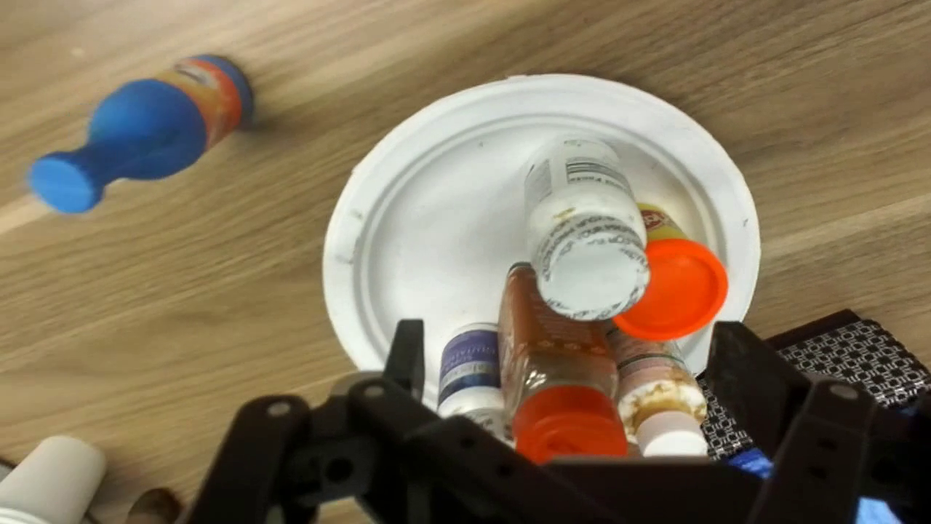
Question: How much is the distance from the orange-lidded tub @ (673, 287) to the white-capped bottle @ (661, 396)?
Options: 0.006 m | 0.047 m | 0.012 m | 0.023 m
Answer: 0.047 m

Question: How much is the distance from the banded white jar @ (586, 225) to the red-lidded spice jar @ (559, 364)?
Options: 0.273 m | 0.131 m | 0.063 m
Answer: 0.063 m

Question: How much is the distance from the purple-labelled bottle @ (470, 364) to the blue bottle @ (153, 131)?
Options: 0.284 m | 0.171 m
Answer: 0.171 m

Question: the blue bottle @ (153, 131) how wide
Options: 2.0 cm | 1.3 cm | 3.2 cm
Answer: 3.2 cm

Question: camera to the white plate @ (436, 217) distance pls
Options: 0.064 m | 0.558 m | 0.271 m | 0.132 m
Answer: 0.271 m

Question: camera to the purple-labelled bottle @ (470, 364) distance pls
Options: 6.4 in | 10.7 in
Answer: 10.7 in

